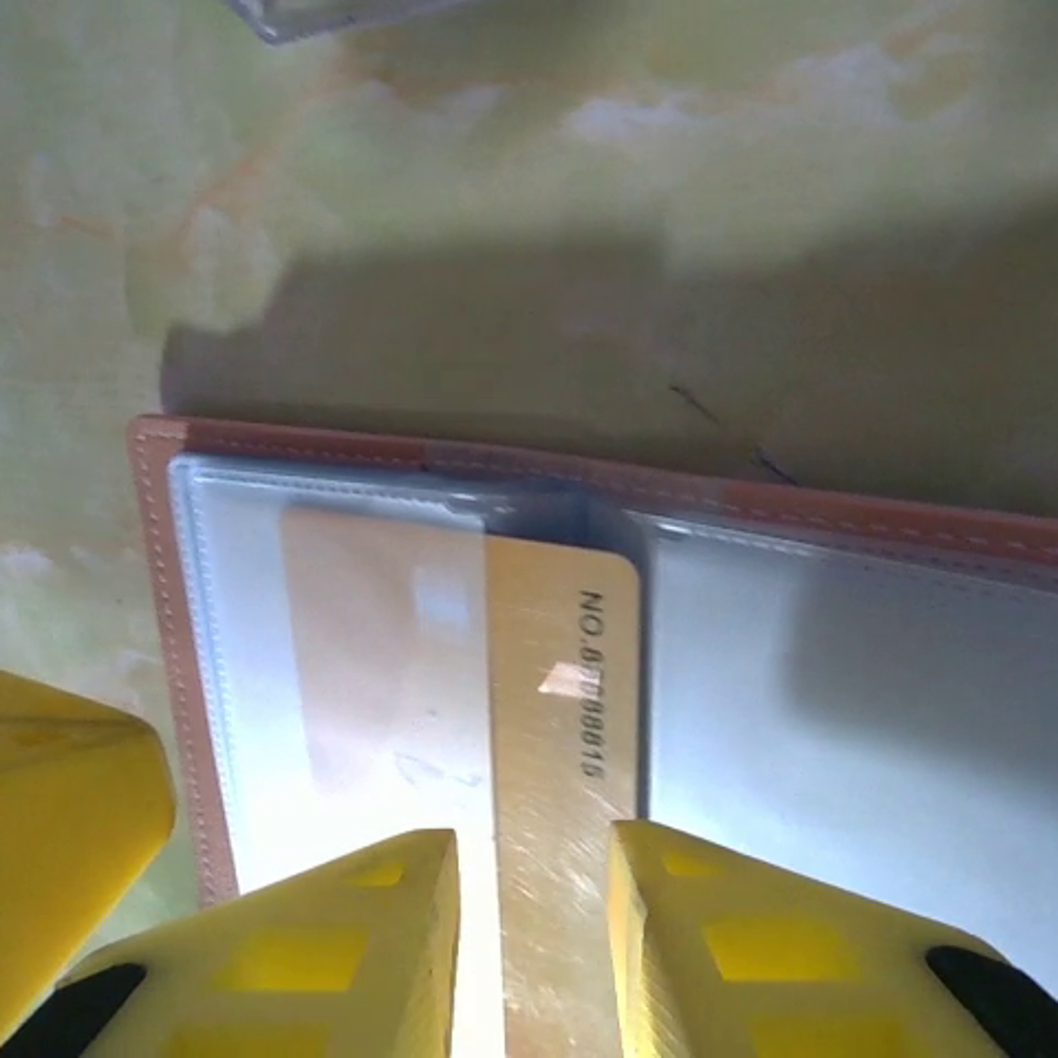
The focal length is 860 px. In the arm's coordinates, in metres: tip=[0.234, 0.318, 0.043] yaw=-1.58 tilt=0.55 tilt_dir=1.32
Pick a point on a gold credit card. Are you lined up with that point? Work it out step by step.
Gold credit card: pixel (556, 708)
Where the gripper would land: (607, 780)
Error right in the picture ≈ -0.007 m
Error up in the picture ≈ 0.009 m
Picture right, in the arm's axes = (cos(yaw), sin(yaw)) = (cos(-1.58), sin(-1.58)) = (-0.009, -1.000)
Picture up, in the arm's axes = (-sin(yaw), cos(yaw)) = (1.000, -0.009)
Move = error right × picture right + error up × picture up = -0.007 × (-0.009, -1.000) + 0.009 × (1.000, -0.009) = (0.009, 0.007) m
Goal = tip + move = (0.234, 0.318) + (0.009, 0.007) = (0.243, 0.325) m
Distance to move = √(0.009² + 0.007²) = 0.011 m
Lined up (within 0.02 m)? 0.011 < 0.02, so yes
